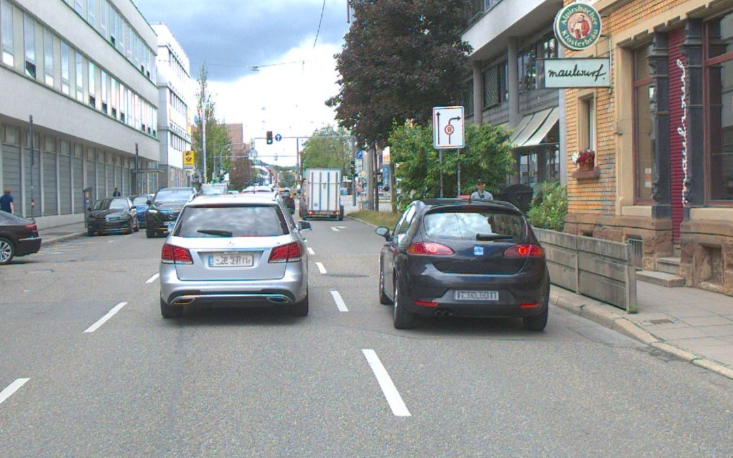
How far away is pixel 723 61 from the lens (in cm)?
1476

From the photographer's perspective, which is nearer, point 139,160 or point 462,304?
point 462,304

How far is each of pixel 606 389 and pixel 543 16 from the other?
30723 mm

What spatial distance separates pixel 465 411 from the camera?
752 centimetres

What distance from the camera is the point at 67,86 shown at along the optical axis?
46.2 metres

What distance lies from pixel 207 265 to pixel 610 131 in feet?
27.2

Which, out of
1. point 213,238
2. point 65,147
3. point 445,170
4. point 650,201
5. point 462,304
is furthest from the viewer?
point 65,147

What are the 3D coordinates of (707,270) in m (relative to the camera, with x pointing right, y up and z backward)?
(4.71, -0.55, -14.86)

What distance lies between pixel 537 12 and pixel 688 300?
24.7m

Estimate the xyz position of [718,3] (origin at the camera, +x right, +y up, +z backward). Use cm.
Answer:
(470, 288, -1426)

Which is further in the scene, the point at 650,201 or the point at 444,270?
the point at 650,201

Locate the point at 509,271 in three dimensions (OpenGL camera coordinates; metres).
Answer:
(1.52, -0.43, -11.27)

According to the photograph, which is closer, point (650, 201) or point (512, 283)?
point (512, 283)

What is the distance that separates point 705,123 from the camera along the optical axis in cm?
1524

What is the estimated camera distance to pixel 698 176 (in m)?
15.3

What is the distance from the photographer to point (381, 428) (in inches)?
276

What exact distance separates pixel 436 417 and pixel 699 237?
28.6 ft

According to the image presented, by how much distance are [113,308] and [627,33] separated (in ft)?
31.0

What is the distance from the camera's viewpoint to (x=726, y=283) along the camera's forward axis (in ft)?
46.3

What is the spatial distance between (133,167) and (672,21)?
59905 mm

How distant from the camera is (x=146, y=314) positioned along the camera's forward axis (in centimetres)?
1352

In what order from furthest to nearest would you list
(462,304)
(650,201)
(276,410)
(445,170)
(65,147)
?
(65,147)
(445,170)
(650,201)
(462,304)
(276,410)

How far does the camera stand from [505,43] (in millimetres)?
44149
